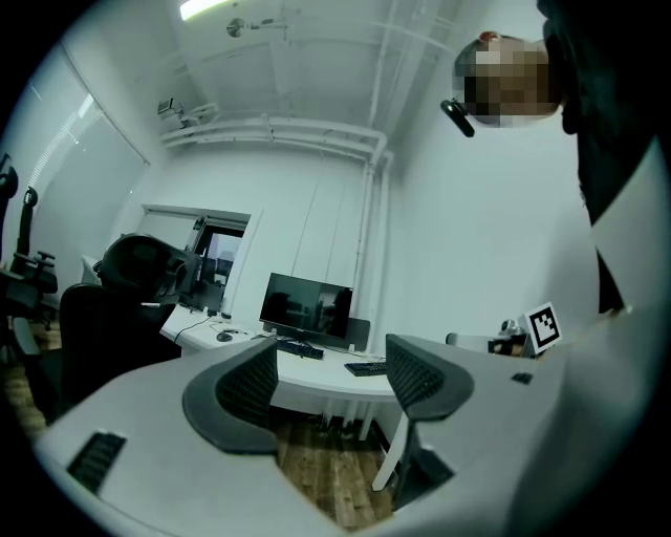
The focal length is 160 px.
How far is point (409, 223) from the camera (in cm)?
146.8
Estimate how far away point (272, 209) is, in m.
1.50
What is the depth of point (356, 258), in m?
1.36
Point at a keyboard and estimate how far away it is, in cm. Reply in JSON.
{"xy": [367, 368], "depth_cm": 72.8}
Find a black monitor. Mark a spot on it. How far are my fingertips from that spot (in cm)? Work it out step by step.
Where the fingertips would meet: at (346, 338), depth ~ 11.0 cm
Black monitor: at (295, 302), depth ~ 107.5 cm
Ahead = object depth - fingertip depth = 107.5 - 11.0 = 96.5 cm
Right of the fingertips ~ -29.0 cm
Down from the fingertips ~ 20.5 cm
Distance = sqrt(ahead**2 + right**2 + down**2) = sqrt(96.5**2 + (-29.0)**2 + 20.5**2) = 102.8 cm
